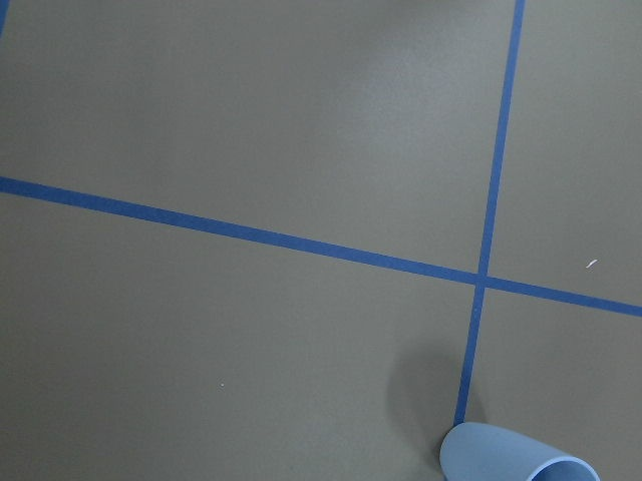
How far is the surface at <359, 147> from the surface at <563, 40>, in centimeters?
23.6 centimeters

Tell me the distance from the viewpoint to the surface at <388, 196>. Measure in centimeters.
38.3 centimeters

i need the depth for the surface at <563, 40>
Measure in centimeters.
43.8 centimeters

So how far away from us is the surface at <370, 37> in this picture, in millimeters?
379 millimeters

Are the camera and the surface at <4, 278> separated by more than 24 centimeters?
yes

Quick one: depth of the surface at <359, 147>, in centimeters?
37.6 centimeters

